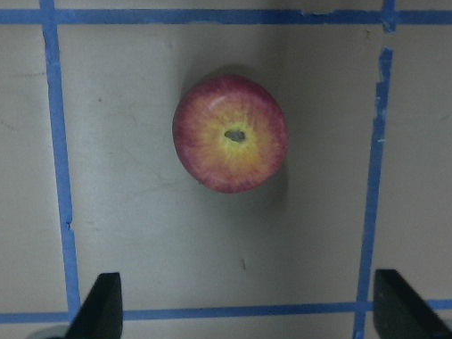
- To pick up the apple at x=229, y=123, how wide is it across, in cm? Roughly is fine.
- 7 cm
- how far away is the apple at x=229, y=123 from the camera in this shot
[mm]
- 245 mm
